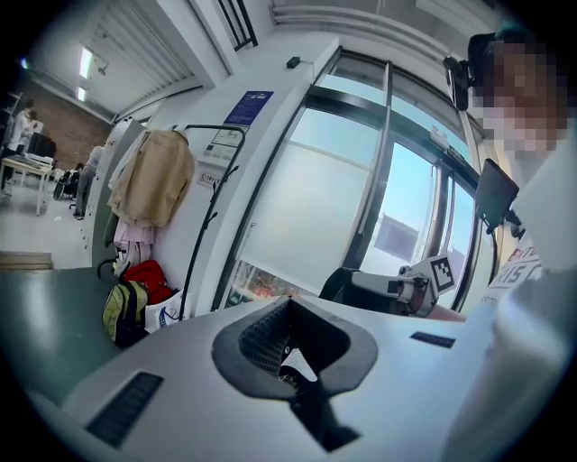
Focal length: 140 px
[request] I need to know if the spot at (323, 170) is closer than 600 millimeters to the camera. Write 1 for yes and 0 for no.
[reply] 0
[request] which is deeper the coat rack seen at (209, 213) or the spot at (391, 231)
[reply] spot at (391, 231)
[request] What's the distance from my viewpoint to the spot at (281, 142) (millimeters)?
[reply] 1178
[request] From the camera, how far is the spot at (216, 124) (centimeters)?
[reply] 99.7
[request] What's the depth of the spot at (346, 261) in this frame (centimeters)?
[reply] 105.2
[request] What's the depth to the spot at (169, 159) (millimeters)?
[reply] 781
